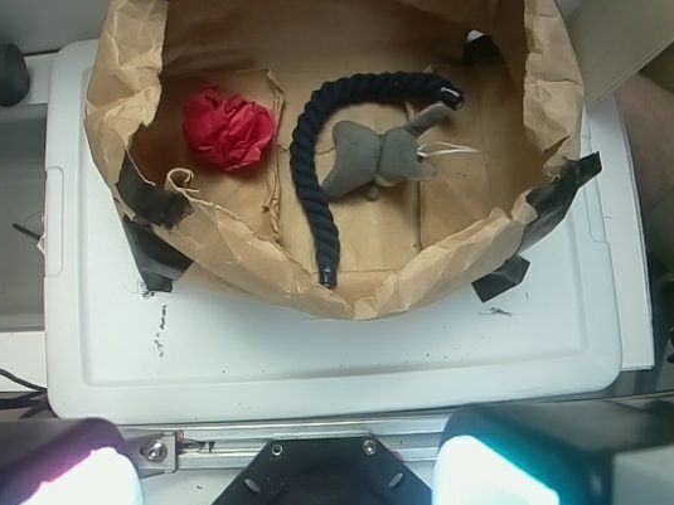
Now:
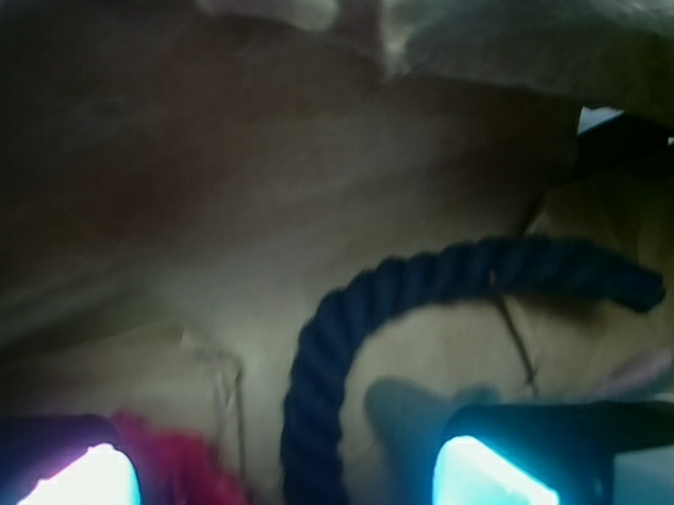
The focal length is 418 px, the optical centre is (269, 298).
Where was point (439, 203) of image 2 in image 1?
[391, 61]
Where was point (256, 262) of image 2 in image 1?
[304, 65]
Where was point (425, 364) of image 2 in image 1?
[362, 123]
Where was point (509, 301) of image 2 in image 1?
[407, 104]
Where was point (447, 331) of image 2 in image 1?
[377, 113]
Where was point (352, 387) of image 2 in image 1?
[328, 123]
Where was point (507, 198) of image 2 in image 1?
[424, 66]
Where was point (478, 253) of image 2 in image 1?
[394, 76]
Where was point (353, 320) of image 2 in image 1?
[336, 92]
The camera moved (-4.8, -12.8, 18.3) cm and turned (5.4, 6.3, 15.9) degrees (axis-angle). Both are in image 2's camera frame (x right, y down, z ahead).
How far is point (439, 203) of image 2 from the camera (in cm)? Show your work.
Match in image 1: (391, 61)
Lens distortion: too large to triangulate
Depth ~ 13.8 cm
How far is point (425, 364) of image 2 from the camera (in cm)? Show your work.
Match in image 1: (362, 123)
Lens distortion: small
Without the rotation = (362, 123) rotated by (-5.4, -6.3, -15.9) degrees = (269, 158)
Disparity in y = 158 - 364 = -206 px
Pixels from centre = 158 - 298 = -140 px
Depth = (focal length * move down - pixels from centre * move ahead) / disparity = (418 * (-12.8) - (-140) * 18.3) / (-206) = (-5350.4 - (-2562)) / (-206) = -2788.4 / (-206) = 13.5 cm
